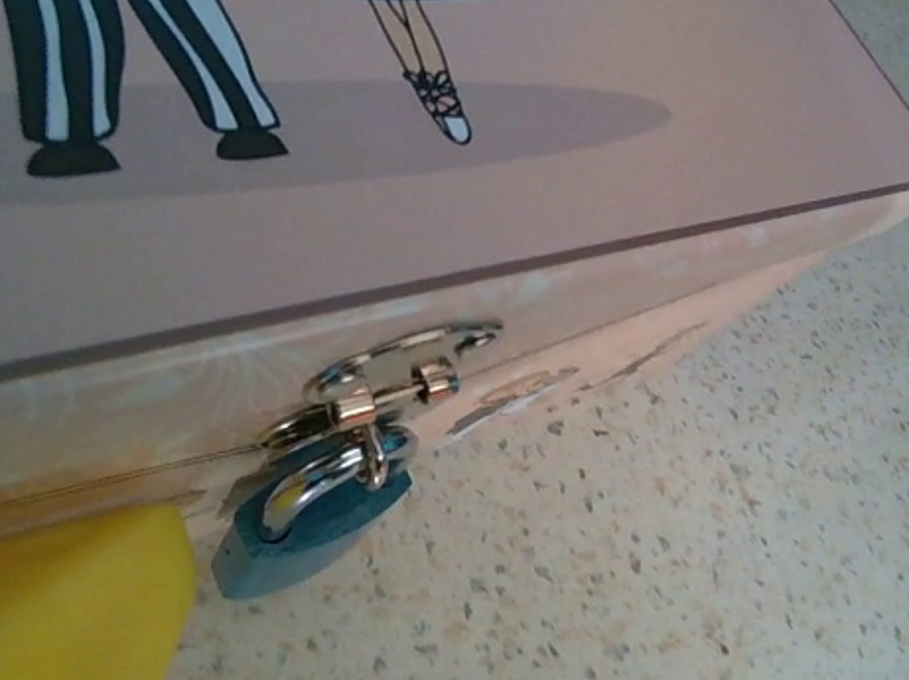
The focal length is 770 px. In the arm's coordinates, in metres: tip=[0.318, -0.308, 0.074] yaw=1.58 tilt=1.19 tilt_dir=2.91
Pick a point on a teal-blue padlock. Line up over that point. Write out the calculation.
Teal-blue padlock: at (300, 525)
Where the gripper would land: (389, 641)
Error right in the picture ≈ -0.028 m
Error up in the picture ≈ 0.003 m
Picture right, in the arm's axes = (cos(yaw), sin(yaw)) = (cos(1.58), sin(1.58)) = (-0.009, 1.000)
Picture up, in the arm's axes = (-sin(yaw), cos(yaw)) = (-1.000, -0.009)
Move = error right · picture right + error up · picture up = -0.028 · (-0.009, 1.000) + 0.003 · (-1.000, -0.009) = (-0.003, -0.028) m
Goal = tip + move = (0.318, -0.308) + (-0.003, -0.028) = (0.315, -0.336) m
Distance to move = √((-0.003)² + (-0.028)²) = 0.028 m
Already lined up (within 0.02 m)? 0.028 ≥ 0.02, so no
